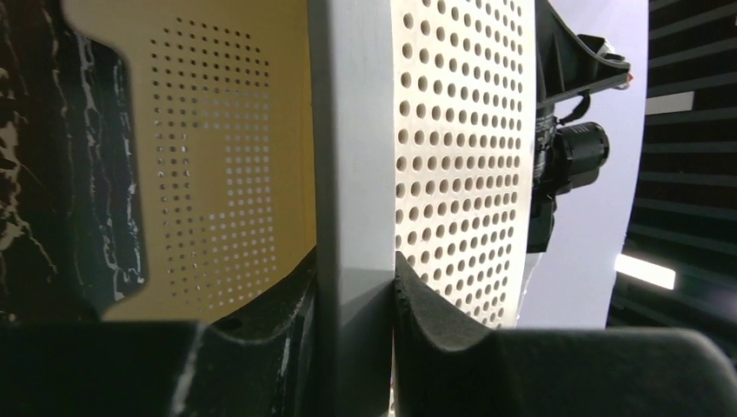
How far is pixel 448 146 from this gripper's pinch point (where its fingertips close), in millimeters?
76

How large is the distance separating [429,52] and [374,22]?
0.077m

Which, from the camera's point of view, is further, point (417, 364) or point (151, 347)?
point (417, 364)

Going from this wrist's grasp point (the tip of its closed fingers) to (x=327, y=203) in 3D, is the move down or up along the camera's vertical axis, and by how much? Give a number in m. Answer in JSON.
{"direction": "up", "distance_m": 0.021}

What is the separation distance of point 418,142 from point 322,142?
0.085m

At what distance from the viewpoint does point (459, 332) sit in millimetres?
72

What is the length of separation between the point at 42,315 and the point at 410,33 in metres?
0.202

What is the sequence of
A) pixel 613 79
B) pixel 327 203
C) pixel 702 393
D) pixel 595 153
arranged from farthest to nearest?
pixel 595 153 > pixel 613 79 > pixel 327 203 > pixel 702 393

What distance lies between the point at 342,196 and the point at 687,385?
75 millimetres

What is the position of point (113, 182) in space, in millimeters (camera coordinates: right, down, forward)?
(-121, -15, 182)

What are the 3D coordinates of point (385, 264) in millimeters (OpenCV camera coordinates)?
(7, 15, 107)

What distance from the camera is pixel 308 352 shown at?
10.1 centimetres

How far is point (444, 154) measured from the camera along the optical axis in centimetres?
18.3

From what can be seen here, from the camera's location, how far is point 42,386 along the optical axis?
3.1 cm

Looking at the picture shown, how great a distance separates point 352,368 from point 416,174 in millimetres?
92

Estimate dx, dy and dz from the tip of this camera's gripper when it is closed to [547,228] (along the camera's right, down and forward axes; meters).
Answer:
(0.222, 0.001, 0.292)

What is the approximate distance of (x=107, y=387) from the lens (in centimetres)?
3.1

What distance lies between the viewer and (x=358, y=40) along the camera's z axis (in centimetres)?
9.4

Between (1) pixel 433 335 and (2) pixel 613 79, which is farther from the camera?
(2) pixel 613 79

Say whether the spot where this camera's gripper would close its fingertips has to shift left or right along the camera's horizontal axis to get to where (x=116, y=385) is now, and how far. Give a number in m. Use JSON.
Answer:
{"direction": "left", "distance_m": 0.019}

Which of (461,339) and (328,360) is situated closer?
(461,339)

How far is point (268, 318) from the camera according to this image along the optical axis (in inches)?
3.20

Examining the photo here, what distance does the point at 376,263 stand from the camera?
10.5cm

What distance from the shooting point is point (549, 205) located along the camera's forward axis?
0.434m

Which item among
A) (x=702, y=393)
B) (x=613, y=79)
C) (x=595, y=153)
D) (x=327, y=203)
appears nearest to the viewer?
(x=702, y=393)

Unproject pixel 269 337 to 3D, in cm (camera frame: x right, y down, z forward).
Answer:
(-1.6, 2.2, 6.5)
